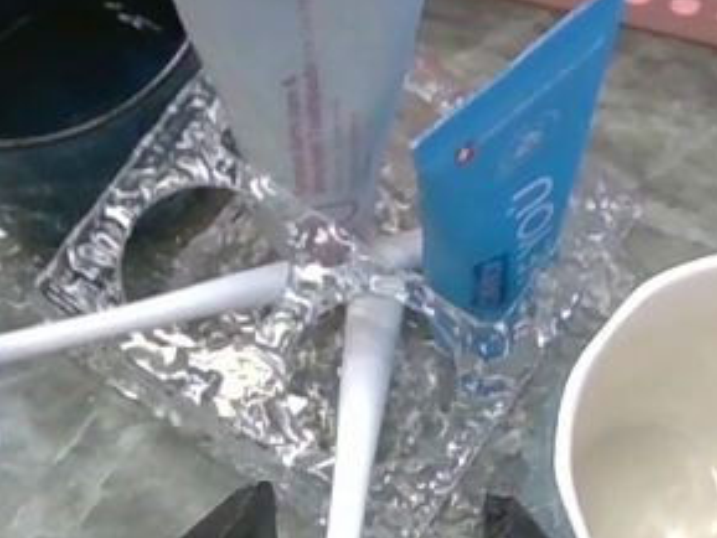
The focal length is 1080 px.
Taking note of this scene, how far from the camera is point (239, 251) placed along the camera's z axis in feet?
0.835

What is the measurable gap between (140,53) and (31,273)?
0.073 metres

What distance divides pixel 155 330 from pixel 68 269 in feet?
0.076

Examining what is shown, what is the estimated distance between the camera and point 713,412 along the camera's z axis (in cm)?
27.9

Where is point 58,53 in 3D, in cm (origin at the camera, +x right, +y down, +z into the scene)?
(-8.8, -6.3, 33.1)

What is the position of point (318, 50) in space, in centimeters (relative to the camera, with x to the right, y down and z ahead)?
(-0.7, -4.0, 20.6)

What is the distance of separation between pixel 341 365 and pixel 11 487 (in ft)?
0.417

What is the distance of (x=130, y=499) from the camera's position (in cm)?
30.6

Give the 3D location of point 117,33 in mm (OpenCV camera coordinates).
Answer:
(-71, -69, 333)

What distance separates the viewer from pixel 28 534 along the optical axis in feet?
0.994

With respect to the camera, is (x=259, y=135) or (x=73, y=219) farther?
(x=73, y=219)

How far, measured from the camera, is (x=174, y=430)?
31.2 centimetres

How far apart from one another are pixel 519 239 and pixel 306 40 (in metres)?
0.057

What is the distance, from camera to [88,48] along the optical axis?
0.332 meters

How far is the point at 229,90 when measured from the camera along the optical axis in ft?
0.703

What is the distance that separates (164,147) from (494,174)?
88 millimetres

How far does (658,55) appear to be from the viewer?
0.349 meters

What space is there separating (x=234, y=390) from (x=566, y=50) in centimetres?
10.3

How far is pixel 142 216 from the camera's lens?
0.801 feet
